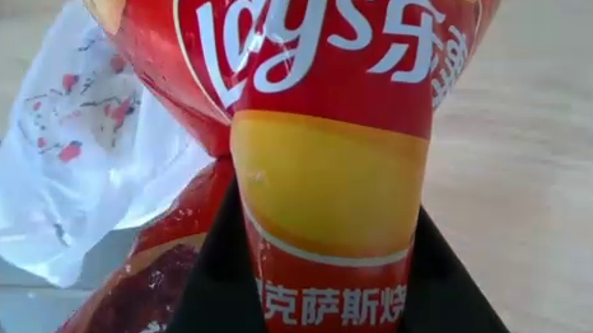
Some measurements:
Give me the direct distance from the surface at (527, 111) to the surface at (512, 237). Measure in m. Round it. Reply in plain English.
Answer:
A string stretched from the surface at (527, 111) to the surface at (512, 237) would measure 0.08 metres.
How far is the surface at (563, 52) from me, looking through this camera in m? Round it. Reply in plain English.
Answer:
From the lens, the surface at (563, 52) is about 0.26 metres away.
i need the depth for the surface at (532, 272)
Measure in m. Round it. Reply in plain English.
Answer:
The surface at (532, 272) has a depth from the camera of 0.23 metres.
